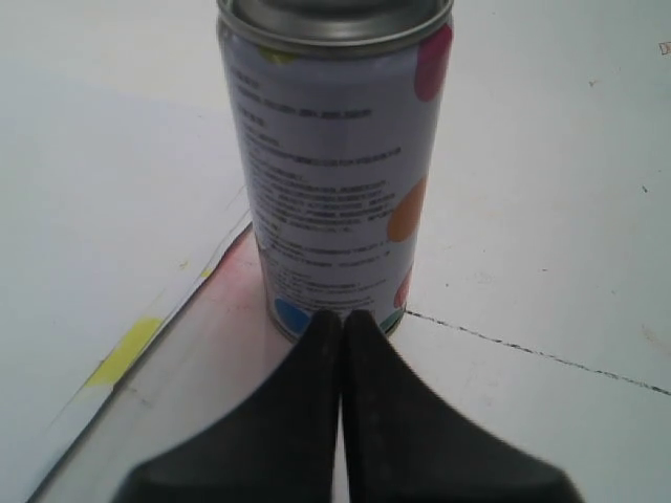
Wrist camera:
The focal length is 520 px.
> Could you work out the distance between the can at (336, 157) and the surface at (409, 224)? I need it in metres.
0.045 metres
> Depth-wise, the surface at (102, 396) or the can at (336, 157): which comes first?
the can at (336, 157)
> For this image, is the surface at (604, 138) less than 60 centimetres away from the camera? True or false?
true
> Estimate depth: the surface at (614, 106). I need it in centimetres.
32.9 centimetres
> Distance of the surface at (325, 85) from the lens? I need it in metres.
0.117 metres
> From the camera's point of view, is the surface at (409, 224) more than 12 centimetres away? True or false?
true
